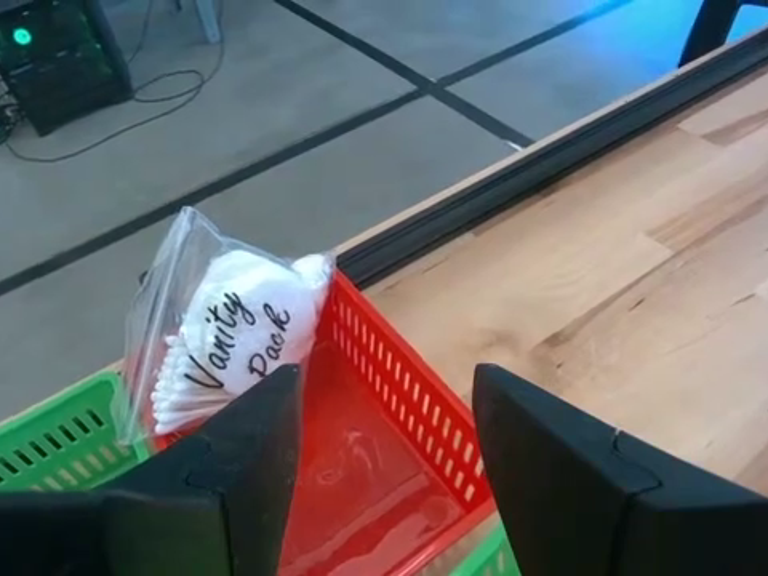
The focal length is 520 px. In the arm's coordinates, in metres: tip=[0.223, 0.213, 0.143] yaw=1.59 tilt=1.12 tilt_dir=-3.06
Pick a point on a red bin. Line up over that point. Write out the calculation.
Red bin: at (394, 400)
Going straight down, the gripper lands at: (417, 540)
Offset right in the image ~ -0.007 m
Offset up in the image ~ 0.077 m
Image right, in the arm's axes = (cos(yaw), sin(yaw)) = (cos(1.59), sin(1.59)) = (-0.019, 1.000)
Image up, in the arm's axes = (-sin(yaw), cos(yaw)) = (-1.000, -0.019)
Move = offset right * image right + offset up * image up = -0.007 * (-0.019, 1.000) + 0.077 * (-1.000, -0.019) = (-0.077, -0.008) m
Target = tip + move = (0.223, 0.213) + (-0.077, -0.008) = (0.146, 0.205) m
Distance to move = sqrt((-0.077)**2 + (-0.008)**2) = 0.077 m
Lined up before moving (within 0.02 m)? 0.077 >= 0.02, so no
